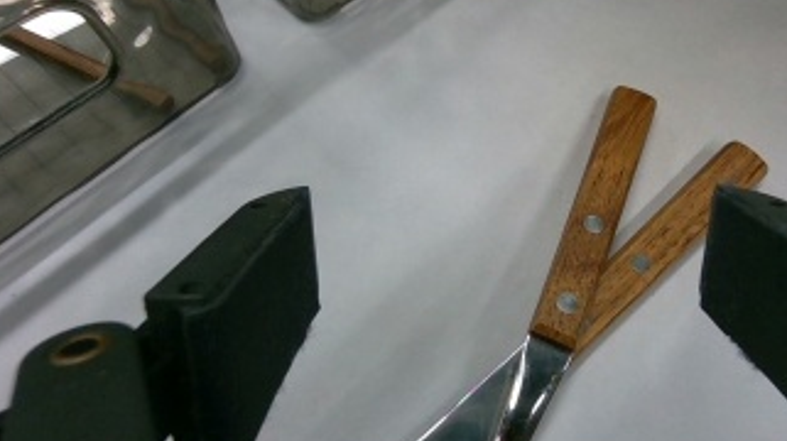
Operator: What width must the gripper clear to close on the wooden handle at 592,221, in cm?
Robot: 1.4
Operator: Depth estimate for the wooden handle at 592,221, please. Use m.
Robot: 0.159
